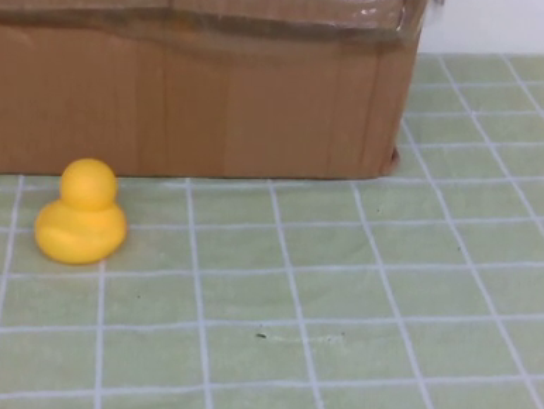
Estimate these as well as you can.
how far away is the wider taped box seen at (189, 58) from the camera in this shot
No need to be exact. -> 18in
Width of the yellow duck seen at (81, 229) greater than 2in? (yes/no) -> No
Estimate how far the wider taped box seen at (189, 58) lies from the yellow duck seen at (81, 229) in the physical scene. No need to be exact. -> 4in
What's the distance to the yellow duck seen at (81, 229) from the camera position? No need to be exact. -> 17in
